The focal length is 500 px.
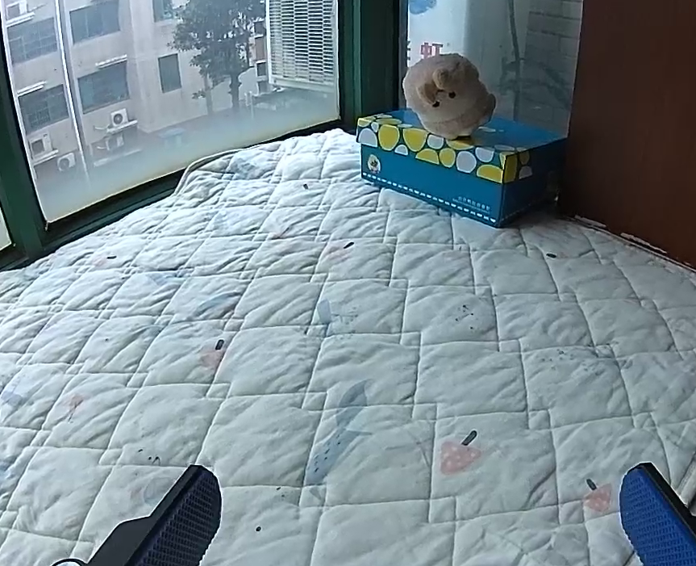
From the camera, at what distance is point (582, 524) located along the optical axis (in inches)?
9.24

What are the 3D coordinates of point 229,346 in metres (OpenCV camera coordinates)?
(-0.099, 0.051, 0.401)

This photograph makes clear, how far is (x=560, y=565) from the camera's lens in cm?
21.4

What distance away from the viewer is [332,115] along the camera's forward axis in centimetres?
90.4

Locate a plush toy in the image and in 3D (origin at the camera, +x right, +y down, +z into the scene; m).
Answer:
(445,96), at (0.094, -0.192, 0.477)

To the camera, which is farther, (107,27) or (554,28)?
(554,28)

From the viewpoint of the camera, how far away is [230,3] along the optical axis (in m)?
0.683

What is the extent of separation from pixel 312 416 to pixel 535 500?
15.8 centimetres

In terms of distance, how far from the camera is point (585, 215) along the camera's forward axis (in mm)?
540

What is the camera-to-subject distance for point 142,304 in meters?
0.466

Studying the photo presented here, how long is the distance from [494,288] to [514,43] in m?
0.867

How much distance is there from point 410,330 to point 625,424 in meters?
0.184

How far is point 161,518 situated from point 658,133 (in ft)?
1.760

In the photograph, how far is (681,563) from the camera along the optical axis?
2.59 inches

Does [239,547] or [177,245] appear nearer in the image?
[239,547]

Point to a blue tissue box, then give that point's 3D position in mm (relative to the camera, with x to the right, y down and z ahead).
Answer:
(457,169), at (118, -127, 528)

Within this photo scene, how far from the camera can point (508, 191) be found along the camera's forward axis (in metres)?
0.507

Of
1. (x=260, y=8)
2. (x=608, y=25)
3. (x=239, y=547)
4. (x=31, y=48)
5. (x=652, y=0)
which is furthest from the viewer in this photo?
(x=260, y=8)

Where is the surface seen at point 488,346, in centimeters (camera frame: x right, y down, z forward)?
(10.8, 4.9, 37.2)

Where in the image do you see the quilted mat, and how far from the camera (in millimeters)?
(289, 362), 378 millimeters
